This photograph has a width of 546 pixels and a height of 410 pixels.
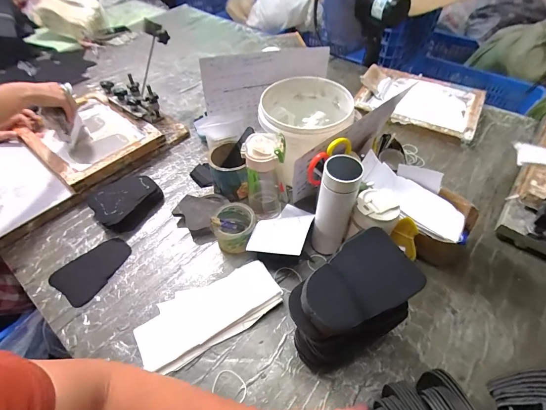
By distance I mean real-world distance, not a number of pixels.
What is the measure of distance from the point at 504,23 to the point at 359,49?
0.93 m

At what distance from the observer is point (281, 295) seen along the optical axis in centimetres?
56.4

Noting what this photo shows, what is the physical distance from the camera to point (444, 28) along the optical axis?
1779 millimetres

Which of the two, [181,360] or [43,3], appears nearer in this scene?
[181,360]

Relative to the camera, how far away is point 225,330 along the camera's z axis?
0.53 metres

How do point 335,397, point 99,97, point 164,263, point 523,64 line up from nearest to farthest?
point 335,397 < point 164,263 < point 99,97 < point 523,64

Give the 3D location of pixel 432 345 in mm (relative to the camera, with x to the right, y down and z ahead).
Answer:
(277, 244, 520)

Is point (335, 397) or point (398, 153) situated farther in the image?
point (398, 153)

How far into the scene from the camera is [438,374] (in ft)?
1.47

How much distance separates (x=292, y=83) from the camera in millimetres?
720

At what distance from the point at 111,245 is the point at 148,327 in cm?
21.3

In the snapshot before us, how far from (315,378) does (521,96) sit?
163.1 cm

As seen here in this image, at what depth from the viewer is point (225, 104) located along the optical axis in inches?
29.34

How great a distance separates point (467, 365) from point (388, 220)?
0.887 ft

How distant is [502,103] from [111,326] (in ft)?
6.01

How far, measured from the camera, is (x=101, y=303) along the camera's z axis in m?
0.57

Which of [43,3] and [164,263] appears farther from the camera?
[43,3]

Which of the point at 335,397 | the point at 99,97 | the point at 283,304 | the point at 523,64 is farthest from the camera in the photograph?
the point at 523,64

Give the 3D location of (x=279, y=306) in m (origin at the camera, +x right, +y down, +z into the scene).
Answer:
(0.013, 0.193, 0.569)

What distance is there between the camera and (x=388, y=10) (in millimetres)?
931

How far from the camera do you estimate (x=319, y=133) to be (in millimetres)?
623

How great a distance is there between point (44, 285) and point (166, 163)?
15.27 inches

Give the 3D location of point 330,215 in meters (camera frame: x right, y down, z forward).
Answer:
(0.109, 0.019, 0.563)
